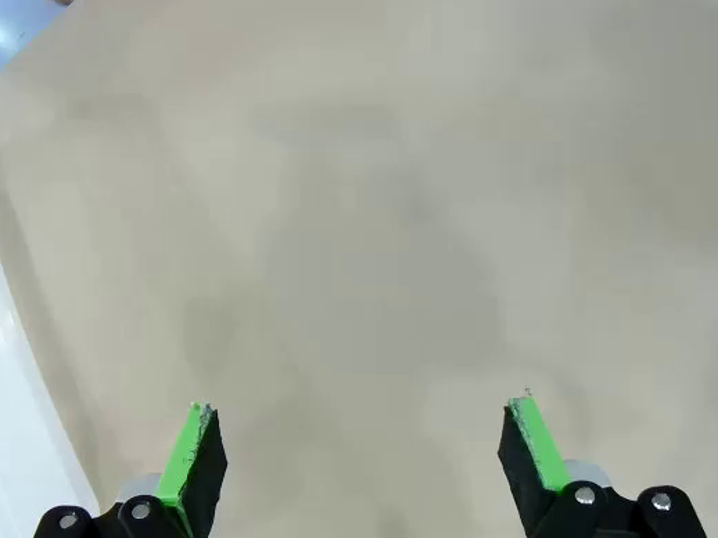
- depth at pixel x=611, y=447 (inches): 8.7
- deeper object, pixel x=90, y=33 vs pixel x=552, y=387: pixel x=90, y=33
- pixel x=182, y=316 distance from lens (inches): 10.1
- pixel x=208, y=290 camera depth (inches): 10.1
